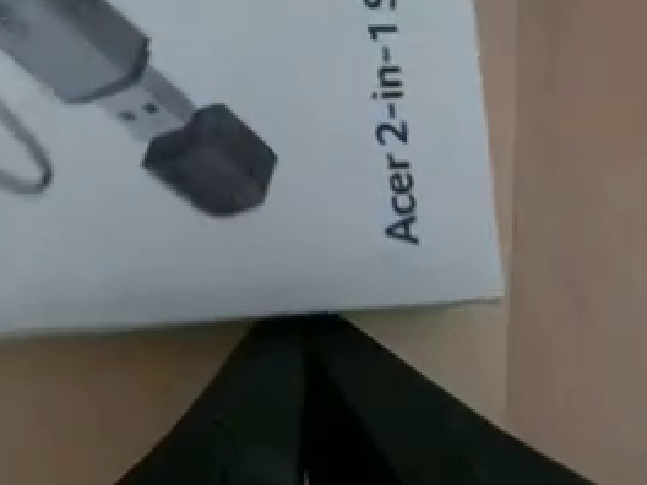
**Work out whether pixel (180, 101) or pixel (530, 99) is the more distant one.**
Pixel (530, 99) is deeper.

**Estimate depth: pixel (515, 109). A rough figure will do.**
Estimated at 124 millimetres.

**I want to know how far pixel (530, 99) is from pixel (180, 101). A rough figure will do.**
About 61 millimetres apart.

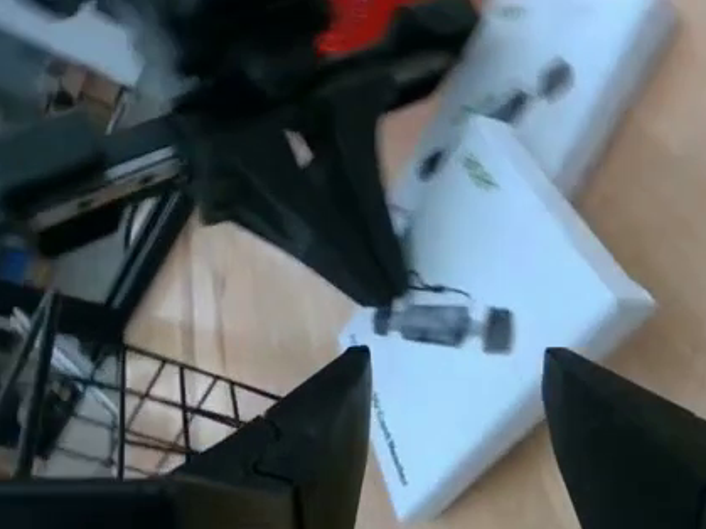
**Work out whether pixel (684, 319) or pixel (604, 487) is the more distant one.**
Pixel (684, 319) is deeper.

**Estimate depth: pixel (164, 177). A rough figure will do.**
Estimated at 189 millimetres.

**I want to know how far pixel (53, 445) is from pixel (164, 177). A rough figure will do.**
About 694 millimetres apart.

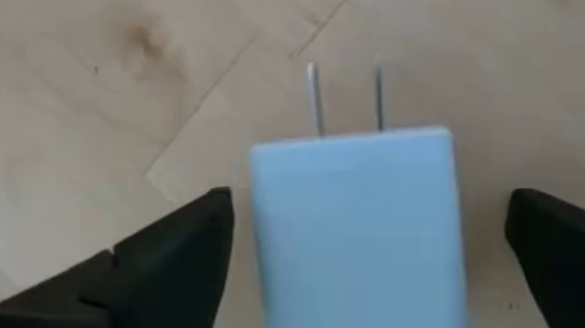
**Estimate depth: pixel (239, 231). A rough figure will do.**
Estimated at 120 millimetres.

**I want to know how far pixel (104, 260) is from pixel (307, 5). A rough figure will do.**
About 67 millimetres apart.

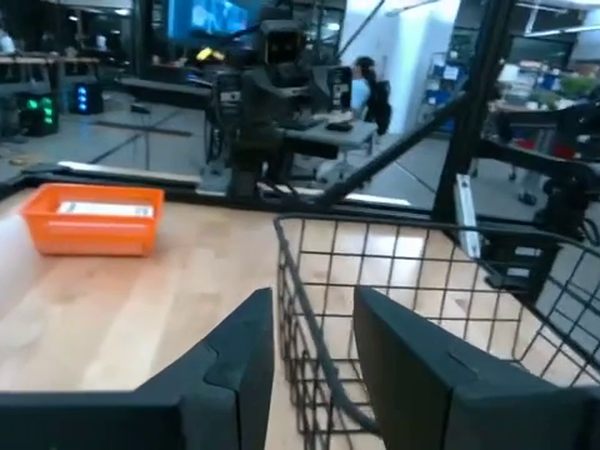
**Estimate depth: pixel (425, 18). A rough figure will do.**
Estimated at 3887 millimetres.

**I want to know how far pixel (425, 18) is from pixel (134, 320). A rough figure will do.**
About 4278 millimetres apart.

